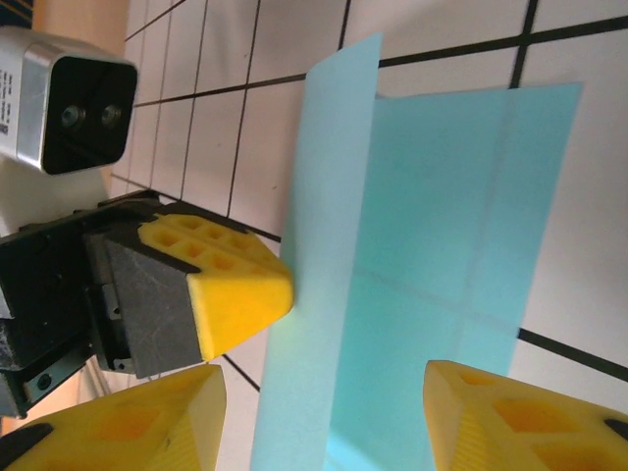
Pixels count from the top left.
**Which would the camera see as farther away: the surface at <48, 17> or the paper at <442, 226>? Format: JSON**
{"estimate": "surface at <48, 17>"}

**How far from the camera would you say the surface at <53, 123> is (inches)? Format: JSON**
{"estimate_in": 5.1}

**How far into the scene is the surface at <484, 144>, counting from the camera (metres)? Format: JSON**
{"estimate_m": 0.145}

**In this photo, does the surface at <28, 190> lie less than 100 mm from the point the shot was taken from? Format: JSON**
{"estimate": false}

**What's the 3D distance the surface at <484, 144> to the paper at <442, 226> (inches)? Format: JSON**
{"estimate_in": 1.4}

